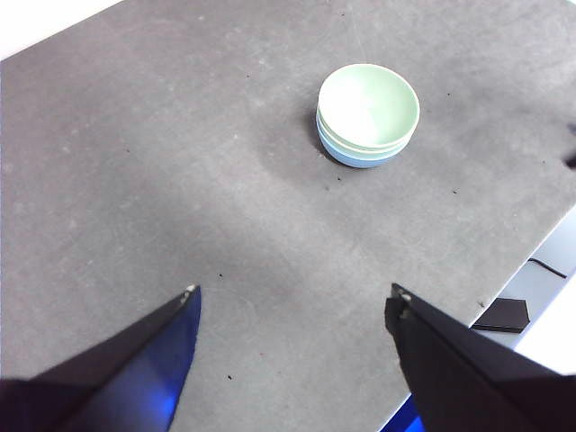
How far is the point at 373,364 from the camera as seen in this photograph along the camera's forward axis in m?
0.486

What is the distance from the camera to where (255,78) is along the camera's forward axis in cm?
69.0

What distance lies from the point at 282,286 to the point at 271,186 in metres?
0.151

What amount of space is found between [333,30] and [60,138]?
0.497 meters

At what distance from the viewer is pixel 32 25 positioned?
67.5 centimetres

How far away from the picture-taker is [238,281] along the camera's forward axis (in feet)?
1.720

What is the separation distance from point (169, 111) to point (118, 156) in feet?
0.357

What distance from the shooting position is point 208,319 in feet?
1.644

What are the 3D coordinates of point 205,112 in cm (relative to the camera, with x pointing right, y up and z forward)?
(-14.1, 16.7, 65.2)

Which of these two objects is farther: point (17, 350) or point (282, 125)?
point (282, 125)

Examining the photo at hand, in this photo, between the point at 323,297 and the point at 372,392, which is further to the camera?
the point at 323,297

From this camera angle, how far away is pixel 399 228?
570 mm

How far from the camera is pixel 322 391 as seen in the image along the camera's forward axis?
18.52 inches

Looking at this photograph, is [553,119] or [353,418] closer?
[353,418]

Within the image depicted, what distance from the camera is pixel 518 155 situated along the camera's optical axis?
25.13 inches

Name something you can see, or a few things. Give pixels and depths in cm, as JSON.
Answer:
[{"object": "stacked bowls", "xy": [368, 115], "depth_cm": 63.8}]

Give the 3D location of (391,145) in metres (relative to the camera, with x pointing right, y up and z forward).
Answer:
(0.132, 0.098, 0.559)

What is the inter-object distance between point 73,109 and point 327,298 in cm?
48.9
